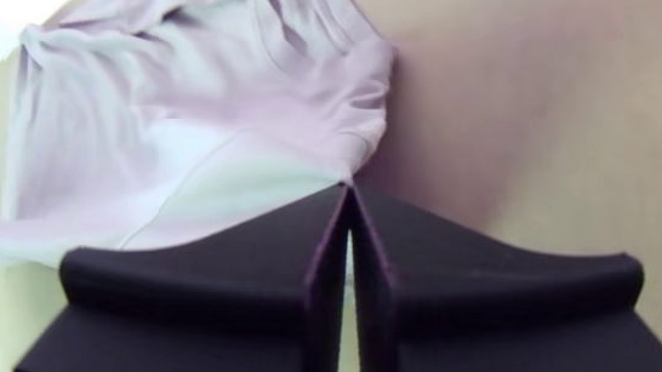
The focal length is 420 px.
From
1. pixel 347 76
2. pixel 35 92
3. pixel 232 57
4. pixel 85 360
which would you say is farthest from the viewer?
pixel 35 92

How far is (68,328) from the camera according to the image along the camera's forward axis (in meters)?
0.040

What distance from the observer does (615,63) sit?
20.2cm

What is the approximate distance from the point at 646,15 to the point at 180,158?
1.149ft

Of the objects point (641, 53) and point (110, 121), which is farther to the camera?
point (110, 121)

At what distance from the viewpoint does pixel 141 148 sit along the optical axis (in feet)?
1.129

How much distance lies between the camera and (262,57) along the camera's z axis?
12.43 inches

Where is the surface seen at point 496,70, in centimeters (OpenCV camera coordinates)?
(10.2, -6.8, 23.6)

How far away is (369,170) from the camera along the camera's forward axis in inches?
10.21

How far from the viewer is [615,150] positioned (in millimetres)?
198

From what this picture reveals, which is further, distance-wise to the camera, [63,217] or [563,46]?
[63,217]

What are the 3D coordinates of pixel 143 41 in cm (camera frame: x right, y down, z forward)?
(-19.5, -13.8, 37.9)

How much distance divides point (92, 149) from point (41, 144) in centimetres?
14.8

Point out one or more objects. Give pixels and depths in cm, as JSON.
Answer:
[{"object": "t-shirt", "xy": [136, 112], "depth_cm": 35.6}]

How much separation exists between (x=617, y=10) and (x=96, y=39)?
0.518 meters

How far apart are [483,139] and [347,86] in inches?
3.69

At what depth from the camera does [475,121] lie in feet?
0.781

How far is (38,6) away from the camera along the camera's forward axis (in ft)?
1.748
